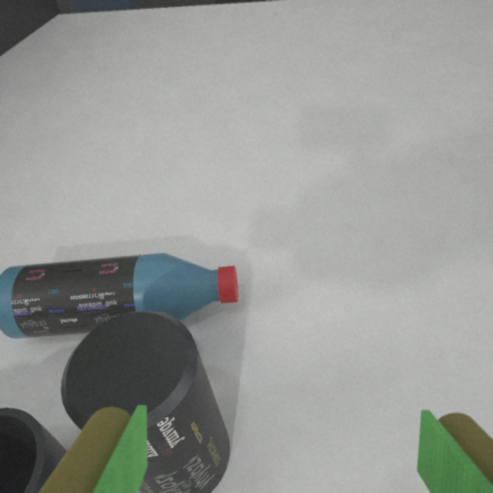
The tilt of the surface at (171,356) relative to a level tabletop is 0°.
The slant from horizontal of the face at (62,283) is 17°.
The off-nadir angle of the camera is 45°.
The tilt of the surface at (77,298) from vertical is 47°.
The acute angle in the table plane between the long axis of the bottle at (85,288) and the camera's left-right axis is 1°.
